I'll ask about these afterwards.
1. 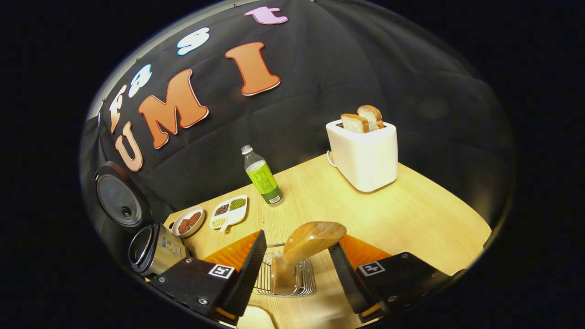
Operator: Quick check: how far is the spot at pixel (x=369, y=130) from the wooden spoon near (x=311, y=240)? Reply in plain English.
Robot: Straight-line distance, the spot at pixel (x=369, y=130) to the wooden spoon near (x=311, y=240): 29.3 cm.
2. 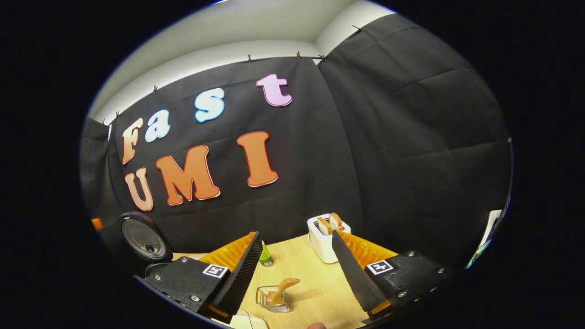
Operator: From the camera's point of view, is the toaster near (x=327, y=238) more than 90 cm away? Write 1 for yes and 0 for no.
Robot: 0
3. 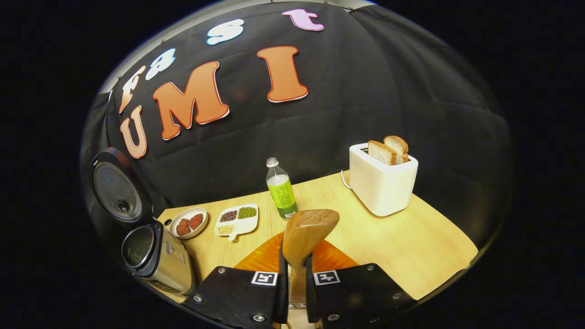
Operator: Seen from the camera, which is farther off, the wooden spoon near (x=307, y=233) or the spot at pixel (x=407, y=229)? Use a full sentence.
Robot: For the wooden spoon near (x=307, y=233) versus the spot at pixel (x=407, y=229), the deeper object is the spot at pixel (x=407, y=229).
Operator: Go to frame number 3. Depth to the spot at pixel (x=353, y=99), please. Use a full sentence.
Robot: The z-distance from the camera to the spot at pixel (x=353, y=99) is 52.8 cm.
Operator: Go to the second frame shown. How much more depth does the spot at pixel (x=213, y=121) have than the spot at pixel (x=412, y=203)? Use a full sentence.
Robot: Seen from the camera, the spot at pixel (x=213, y=121) lies further off than the spot at pixel (x=412, y=203) by about 16.1 cm.
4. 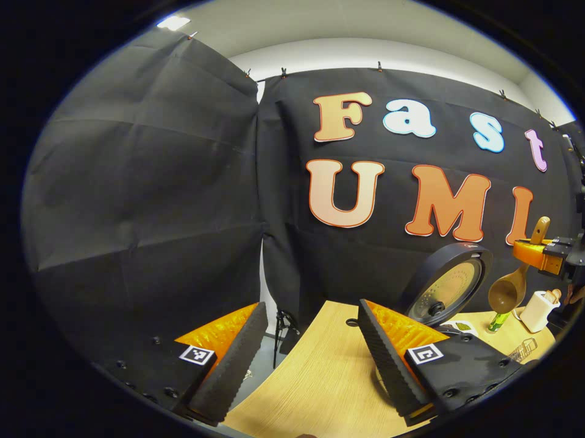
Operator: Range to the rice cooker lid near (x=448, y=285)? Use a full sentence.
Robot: The rice cooker lid near (x=448, y=285) sits 26.9 cm from the camera.
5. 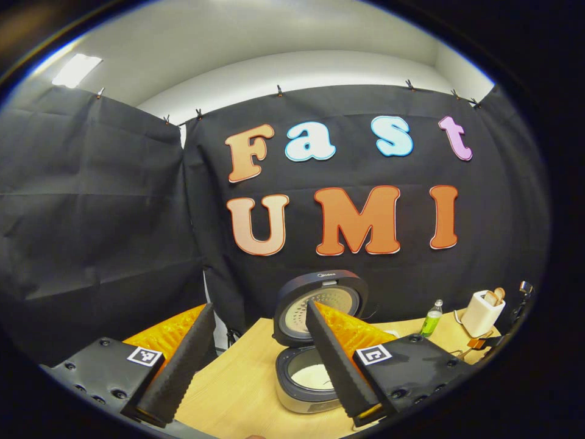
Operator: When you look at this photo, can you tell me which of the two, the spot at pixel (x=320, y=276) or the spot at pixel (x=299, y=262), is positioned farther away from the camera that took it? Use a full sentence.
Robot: Of the pair the spot at pixel (x=320, y=276) and the spot at pixel (x=299, y=262), the one farther out is the spot at pixel (x=299, y=262).
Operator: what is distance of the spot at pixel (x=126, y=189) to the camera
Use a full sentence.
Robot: Along the camera's viewing axis, the spot at pixel (x=126, y=189) is 59.6 cm out.
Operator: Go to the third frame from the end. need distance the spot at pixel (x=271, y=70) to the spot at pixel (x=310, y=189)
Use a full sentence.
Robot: The distance separating the spot at pixel (x=271, y=70) and the spot at pixel (x=310, y=189) is roughly 55.1 cm.
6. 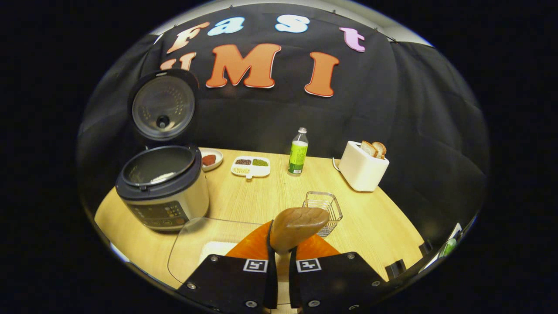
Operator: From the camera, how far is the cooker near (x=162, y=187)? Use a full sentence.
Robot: The cooker near (x=162, y=187) has a depth from the camera of 16.7 cm.
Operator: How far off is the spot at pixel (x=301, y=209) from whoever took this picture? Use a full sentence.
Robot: The camera depth at the spot at pixel (x=301, y=209) is 9.0 cm.
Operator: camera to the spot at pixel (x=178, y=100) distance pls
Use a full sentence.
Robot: The camera's distance to the spot at pixel (x=178, y=100) comes out to 26.5 cm.
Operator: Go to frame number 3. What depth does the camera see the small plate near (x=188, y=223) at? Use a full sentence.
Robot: The z-distance from the camera to the small plate near (x=188, y=223) is 44.7 cm.
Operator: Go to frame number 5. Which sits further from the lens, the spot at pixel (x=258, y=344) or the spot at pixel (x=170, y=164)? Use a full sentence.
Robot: Of the spot at pixel (x=170, y=164) and the spot at pixel (x=258, y=344), the more distant from the viewpoint is the spot at pixel (x=170, y=164).
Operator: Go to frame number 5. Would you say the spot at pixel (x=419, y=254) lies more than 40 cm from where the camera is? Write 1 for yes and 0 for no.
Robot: 1
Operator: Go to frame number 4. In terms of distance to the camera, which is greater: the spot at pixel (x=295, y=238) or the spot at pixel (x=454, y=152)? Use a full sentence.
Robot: Given the spot at pixel (x=295, y=238) and the spot at pixel (x=454, y=152), the farther one from the lens is the spot at pixel (x=295, y=238).
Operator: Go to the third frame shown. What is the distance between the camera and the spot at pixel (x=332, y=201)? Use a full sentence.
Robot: The distance between the lens and the spot at pixel (x=332, y=201) is 45.1 cm.
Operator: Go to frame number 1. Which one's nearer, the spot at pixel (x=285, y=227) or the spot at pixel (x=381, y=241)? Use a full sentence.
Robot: Between the spot at pixel (x=381, y=241) and the spot at pixel (x=285, y=227), the nearer to the camera turns out to be the spot at pixel (x=381, y=241).
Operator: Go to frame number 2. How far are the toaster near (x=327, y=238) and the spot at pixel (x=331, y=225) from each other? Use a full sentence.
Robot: From the toaster near (x=327, y=238) to the spot at pixel (x=331, y=225) it is 6.9 cm.
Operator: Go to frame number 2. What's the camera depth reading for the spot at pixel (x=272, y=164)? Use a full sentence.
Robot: Measured from the camera, the spot at pixel (x=272, y=164) is 74.5 cm away.
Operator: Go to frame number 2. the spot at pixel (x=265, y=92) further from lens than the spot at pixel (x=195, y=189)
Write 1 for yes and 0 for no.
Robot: 1
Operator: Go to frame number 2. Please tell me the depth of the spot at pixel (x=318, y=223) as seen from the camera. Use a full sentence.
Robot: The spot at pixel (x=318, y=223) appears at a camera distance of 50.8 cm.
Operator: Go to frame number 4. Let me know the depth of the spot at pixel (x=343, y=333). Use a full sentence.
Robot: The image puts the spot at pixel (x=343, y=333) at a depth of 54.8 cm.
